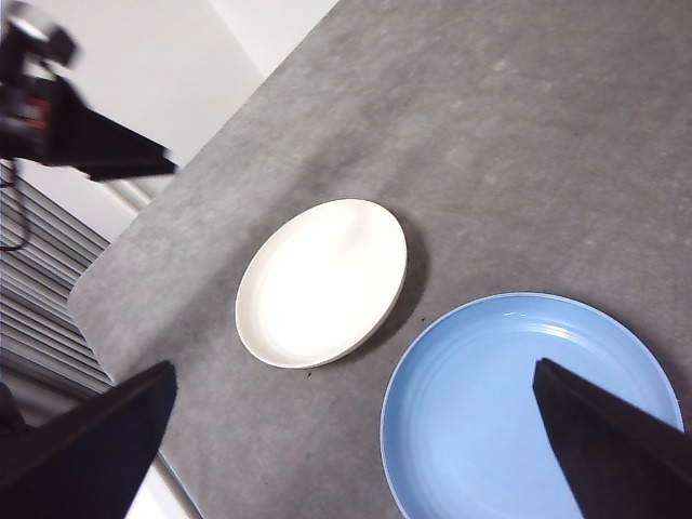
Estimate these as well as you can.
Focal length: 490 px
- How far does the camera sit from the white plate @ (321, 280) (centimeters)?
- 52 cm
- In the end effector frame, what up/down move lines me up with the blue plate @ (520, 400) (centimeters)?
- down: 16 cm
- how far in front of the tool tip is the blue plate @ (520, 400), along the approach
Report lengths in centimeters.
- 19 cm
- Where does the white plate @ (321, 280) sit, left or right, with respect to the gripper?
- left
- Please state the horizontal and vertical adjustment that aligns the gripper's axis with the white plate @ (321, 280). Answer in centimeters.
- left: 4 cm, down: 14 cm
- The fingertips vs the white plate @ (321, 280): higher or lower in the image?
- lower
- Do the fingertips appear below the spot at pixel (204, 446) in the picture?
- no
